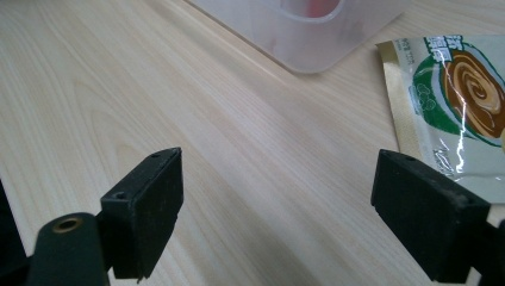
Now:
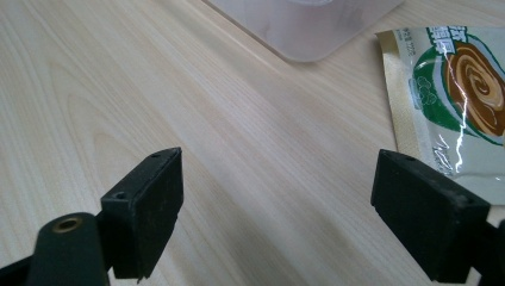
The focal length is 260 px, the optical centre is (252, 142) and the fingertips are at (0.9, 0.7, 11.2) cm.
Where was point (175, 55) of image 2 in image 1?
[188, 70]
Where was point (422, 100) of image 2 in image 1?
[422, 106]
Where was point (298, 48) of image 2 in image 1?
[302, 61]
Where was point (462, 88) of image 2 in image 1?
[460, 94]
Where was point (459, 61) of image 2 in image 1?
[456, 68]
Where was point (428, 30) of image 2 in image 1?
[425, 40]
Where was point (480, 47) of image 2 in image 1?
[476, 54]
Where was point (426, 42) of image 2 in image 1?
[424, 51]
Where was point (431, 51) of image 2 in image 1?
[429, 60]
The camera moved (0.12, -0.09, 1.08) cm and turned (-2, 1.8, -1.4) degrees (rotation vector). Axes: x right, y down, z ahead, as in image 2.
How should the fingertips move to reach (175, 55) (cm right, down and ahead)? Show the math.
Same point in image 1: (188, 70)
Lens distortion: small
With the camera's turn undone = (188, 70) rotated by (2, -1.8, 1.4) degrees = (180, 58)
Shift in x = 180 − 175 = 5 px, too small to triangulate
Estimated depth ≈ 19.0 cm
Right of the camera = (x − centre x) × depth / focal length = (175 − 252) × 19.0 / 260 = -5.6 cm
Down from the camera = (y − centre y) × depth / focal length = (55 − 142) × 19.0 / 260 = -6.4 cm
Offset = (right, down, depth) − fingertips = (-5.6, -6.4, 19.0) − (0.9, 0.7, 11.2) = (-6.5, -7.1, 7.8) cm
Between the fingers? no
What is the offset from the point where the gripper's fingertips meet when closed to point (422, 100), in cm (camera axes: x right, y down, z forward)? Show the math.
Same point in image 1: (422, 106)
Lens distortion: small
With the camera's turn undone = (422, 106) rotated by (2, -1.8, 1.4) degrees = (412, 102)
Shift in x = 412 − 422 = -10 px
Pixels from centre = 412 − 252 = 160 px
Depth = (focal length × move right − pixels from centre × move ahead) / shift = (260 × 0.12 − 160 × 1.08) / (-10) = (31.2 − 172.8) / (-10) = -141.6 / (-10) = 14.2 cm
Right of the camera = (x − centre x) × depth / focal length = (422 − 252) × 14.2 / 260 = 9.3 cm
Down from the camera = (y − centre y) × depth / focal length = (100 − 142) × 14.2 / 260 = -2.3 cm
Offset = (right, down, depth) − fingertips = (9.3, -2.3, 14.2) − (0.9, 0.7, 11.2) = (8.4, -3.0, 3.0) cm
Between the fingers? no
